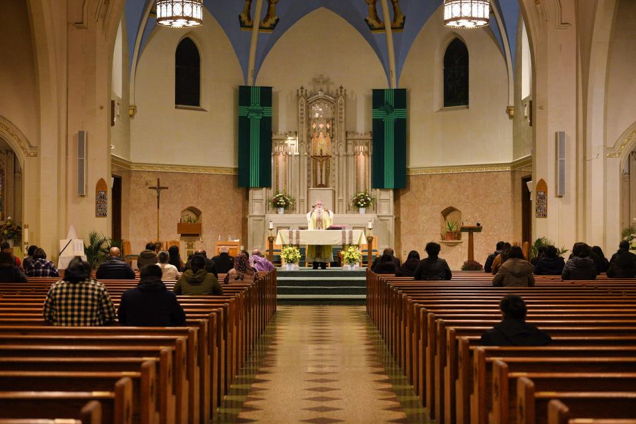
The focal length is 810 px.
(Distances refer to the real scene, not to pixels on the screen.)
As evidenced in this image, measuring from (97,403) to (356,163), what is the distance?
20.3 m

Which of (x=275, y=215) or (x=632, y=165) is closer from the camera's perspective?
(x=632, y=165)

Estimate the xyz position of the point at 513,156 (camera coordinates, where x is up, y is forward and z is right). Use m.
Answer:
(1.45, 21.19, 5.13)

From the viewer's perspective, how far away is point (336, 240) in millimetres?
17172

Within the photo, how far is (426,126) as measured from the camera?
2284cm

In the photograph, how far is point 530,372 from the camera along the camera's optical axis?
3.71 meters

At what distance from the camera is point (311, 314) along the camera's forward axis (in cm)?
1281

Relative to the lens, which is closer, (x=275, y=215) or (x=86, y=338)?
(x=86, y=338)

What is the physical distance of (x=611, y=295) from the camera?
8.18 metres

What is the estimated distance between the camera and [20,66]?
15805mm

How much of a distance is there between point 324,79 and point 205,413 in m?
18.5

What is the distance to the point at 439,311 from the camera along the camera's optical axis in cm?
645

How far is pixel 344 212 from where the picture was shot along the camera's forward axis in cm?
2269

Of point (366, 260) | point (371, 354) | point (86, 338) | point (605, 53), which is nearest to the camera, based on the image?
point (86, 338)

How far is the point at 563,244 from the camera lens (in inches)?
595

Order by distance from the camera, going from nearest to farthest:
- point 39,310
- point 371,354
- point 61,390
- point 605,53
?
point 61,390 → point 39,310 → point 371,354 → point 605,53

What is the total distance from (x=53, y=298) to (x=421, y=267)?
573 centimetres

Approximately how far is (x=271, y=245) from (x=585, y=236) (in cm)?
628

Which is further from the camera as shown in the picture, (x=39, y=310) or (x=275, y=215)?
(x=275, y=215)

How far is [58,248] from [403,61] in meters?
11.7

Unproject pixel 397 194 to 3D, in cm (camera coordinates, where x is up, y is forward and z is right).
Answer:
(50, 2292, 226)

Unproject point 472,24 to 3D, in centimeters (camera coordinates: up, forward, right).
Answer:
(332, 1433, 274)

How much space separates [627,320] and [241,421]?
2833 mm
